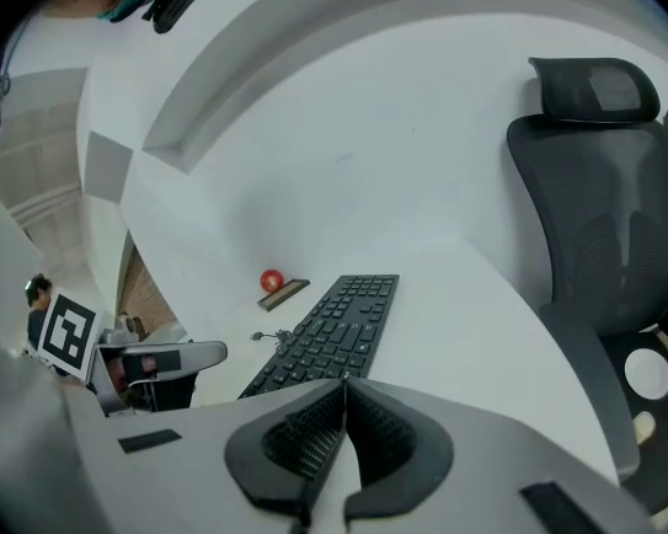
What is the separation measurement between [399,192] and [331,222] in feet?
0.660

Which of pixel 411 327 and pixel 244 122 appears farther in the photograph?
pixel 244 122

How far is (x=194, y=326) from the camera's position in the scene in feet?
2.459

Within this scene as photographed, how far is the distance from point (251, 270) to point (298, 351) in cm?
59.0

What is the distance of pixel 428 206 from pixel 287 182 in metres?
0.397

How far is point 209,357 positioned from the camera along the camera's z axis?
0.557 feet

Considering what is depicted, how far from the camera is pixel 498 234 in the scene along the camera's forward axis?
1.243 ft

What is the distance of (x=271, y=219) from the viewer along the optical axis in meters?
0.597

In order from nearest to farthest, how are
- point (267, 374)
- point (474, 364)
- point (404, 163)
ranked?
1. point (474, 364)
2. point (267, 374)
3. point (404, 163)

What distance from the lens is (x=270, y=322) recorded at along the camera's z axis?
42.8 cm

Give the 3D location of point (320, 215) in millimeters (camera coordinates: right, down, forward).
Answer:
(-40, -149, 536)

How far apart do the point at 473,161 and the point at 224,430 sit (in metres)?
0.562

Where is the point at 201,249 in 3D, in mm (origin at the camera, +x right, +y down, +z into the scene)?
(-520, -78, 652)

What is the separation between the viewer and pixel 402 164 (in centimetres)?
41.0

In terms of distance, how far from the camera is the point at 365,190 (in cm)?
46.5

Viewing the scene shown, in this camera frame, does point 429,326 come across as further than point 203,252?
No

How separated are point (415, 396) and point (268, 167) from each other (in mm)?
629

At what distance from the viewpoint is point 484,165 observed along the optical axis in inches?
13.33

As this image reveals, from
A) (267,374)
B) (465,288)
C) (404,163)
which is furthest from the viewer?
(404,163)

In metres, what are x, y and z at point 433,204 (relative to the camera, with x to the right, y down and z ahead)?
(0.245, -0.159, 0.420)

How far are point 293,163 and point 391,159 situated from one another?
269 mm

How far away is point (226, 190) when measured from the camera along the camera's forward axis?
1.998 feet
